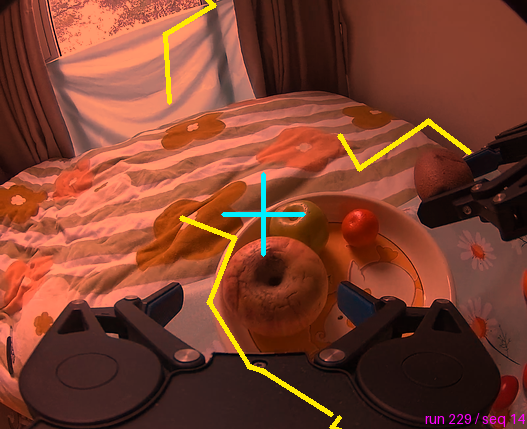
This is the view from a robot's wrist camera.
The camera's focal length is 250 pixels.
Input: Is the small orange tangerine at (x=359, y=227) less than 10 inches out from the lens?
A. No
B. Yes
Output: B.
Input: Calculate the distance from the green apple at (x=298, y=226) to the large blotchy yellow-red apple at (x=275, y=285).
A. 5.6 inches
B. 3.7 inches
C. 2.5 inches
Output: C.
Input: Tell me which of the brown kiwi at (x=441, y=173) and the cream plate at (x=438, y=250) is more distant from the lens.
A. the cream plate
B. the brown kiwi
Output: A.
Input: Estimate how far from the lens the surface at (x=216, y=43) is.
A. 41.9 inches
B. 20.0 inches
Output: A.
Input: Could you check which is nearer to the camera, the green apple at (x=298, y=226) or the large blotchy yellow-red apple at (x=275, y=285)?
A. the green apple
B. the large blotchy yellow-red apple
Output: B.
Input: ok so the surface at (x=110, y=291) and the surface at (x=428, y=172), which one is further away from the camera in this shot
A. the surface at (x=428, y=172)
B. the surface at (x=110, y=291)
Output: B.
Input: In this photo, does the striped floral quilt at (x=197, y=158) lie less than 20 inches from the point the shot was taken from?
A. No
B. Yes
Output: A.
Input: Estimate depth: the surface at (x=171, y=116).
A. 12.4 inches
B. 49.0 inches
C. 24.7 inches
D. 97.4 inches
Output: B.
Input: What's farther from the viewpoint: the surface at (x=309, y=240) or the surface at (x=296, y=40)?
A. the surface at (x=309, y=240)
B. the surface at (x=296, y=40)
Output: B.
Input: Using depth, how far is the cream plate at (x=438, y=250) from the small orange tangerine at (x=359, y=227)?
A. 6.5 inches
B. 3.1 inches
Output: B.
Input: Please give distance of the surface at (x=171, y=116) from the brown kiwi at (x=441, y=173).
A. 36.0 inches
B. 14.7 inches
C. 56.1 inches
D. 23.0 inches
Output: C.
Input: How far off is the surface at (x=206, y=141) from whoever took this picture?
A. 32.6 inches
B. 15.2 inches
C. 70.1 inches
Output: A.
